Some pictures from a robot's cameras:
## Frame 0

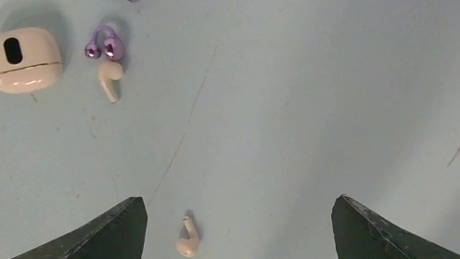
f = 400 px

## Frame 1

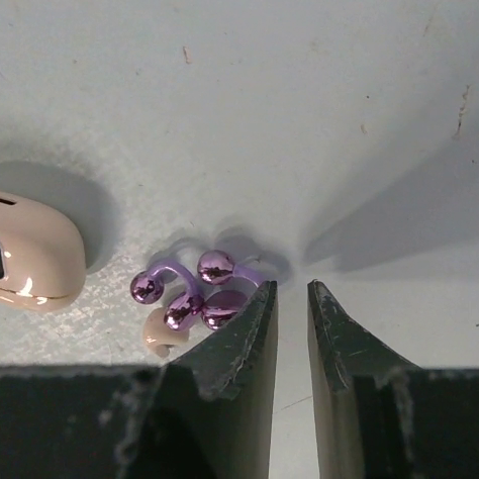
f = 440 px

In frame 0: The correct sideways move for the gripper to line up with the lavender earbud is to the left.
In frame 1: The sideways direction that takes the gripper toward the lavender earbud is left.
